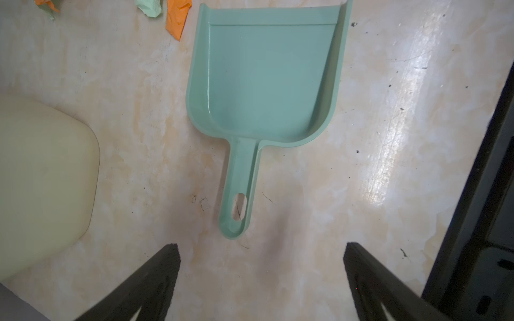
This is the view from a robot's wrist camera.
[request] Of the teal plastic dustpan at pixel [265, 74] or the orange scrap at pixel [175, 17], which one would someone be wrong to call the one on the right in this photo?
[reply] the orange scrap
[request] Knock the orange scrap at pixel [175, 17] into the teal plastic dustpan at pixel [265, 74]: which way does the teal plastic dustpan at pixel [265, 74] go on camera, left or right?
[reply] right
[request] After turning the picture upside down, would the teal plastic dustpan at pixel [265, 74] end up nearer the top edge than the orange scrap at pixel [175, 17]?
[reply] yes
